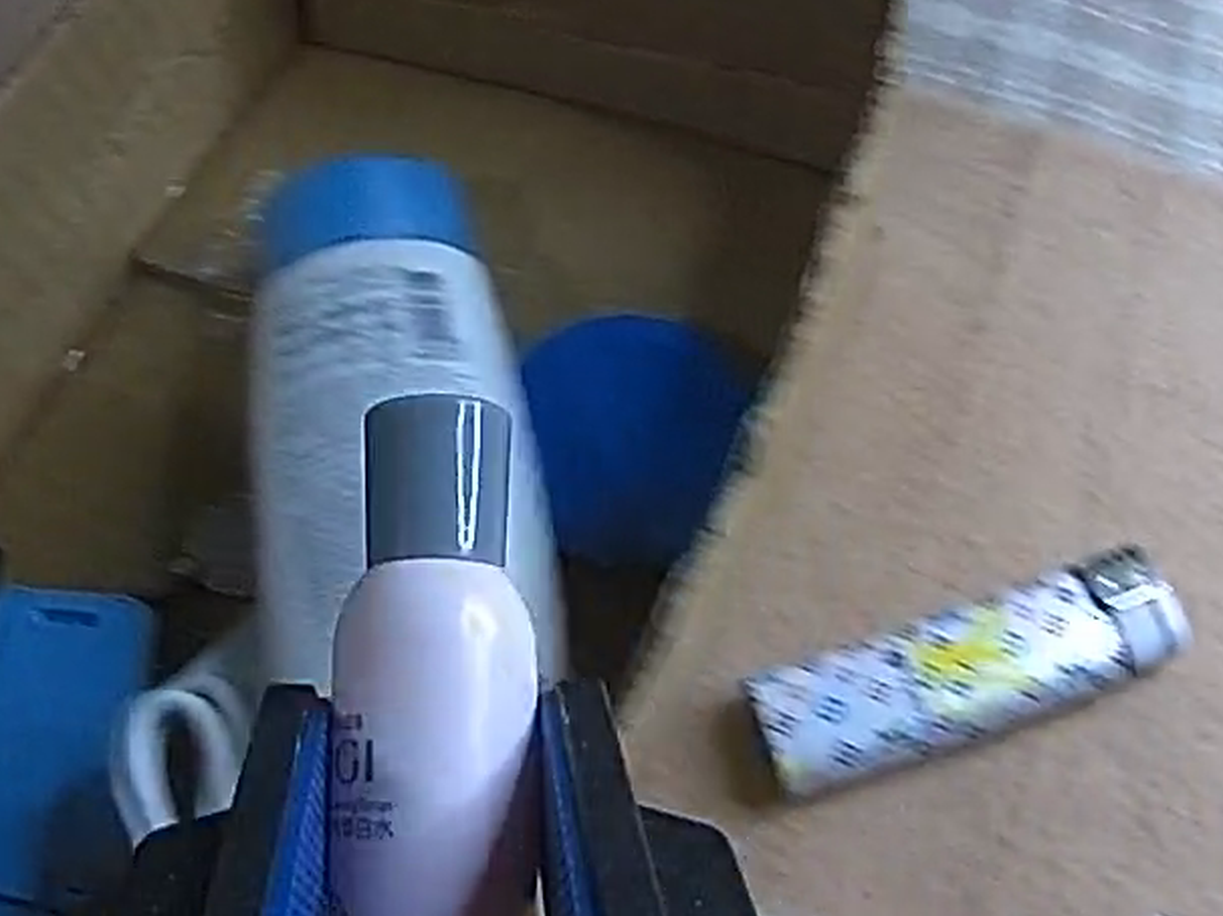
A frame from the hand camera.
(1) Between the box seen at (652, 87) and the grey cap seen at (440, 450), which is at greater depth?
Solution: The box sits farther back.
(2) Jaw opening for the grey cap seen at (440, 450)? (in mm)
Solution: Roughly 14mm.
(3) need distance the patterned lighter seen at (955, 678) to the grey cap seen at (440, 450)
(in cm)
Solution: Just about 12.3cm.
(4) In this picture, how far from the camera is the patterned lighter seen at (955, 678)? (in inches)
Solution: Looks like 7.8in.
